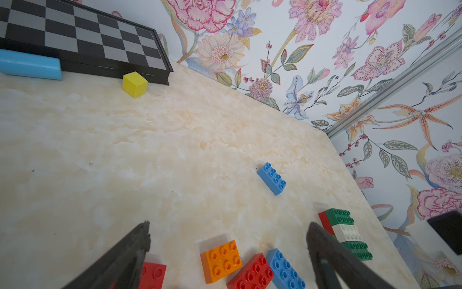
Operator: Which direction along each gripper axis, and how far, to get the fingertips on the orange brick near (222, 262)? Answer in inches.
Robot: The gripper should go 0.3in to the left, 5.4in down and 2.3in forward.
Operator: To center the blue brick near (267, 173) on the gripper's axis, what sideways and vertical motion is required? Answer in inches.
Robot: In the tool frame, pointing the fingers straight at the blue brick near (267, 173) calls for a shift of 3.3in to the right and 5.1in down.
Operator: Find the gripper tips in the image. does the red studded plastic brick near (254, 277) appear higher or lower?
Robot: The red studded plastic brick near (254, 277) is lower in the image.
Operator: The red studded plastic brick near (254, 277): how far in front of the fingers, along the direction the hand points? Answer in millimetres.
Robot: 55mm more.
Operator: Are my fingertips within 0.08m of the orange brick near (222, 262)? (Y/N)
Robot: N
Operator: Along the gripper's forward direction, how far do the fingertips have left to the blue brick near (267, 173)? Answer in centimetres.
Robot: 22.5cm from the fingertips.
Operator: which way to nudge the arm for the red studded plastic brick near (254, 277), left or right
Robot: My answer: right.
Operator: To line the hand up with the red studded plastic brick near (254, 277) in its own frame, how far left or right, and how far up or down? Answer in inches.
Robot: Move 1.3in to the right and 6.5in down.
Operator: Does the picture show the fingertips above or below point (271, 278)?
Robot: The fingertips appear above point (271, 278) in the picture.
